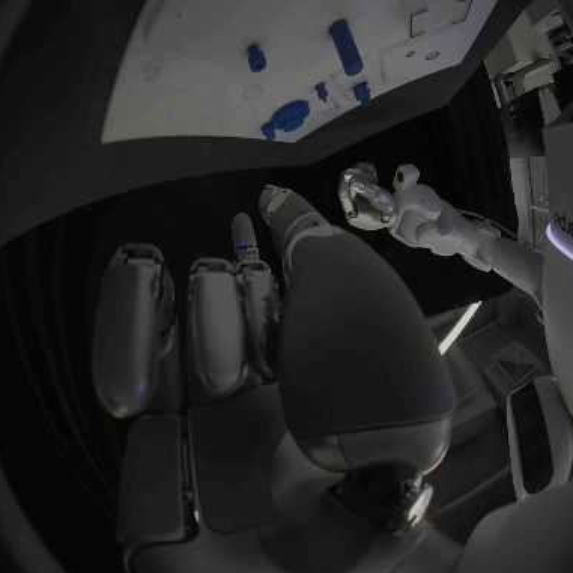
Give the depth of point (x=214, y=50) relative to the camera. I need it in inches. 3.7
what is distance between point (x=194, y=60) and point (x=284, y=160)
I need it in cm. 47.5
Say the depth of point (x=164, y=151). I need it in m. 0.211
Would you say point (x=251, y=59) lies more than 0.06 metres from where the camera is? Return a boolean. true
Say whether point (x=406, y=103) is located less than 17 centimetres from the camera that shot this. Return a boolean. false
